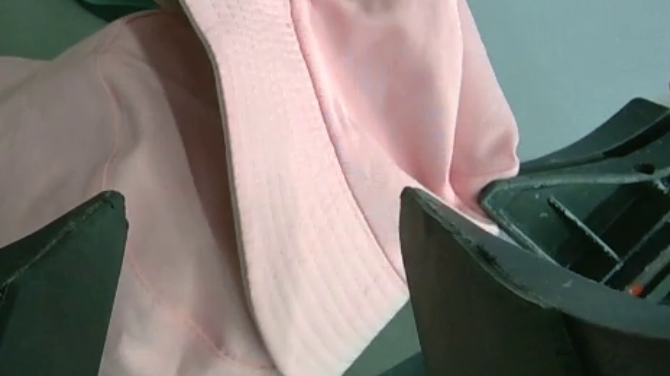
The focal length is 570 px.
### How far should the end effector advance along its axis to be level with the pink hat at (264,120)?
~4.3 cm

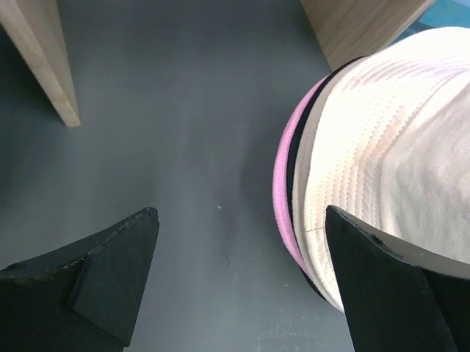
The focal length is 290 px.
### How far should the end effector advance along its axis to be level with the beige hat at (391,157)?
~5.3 cm

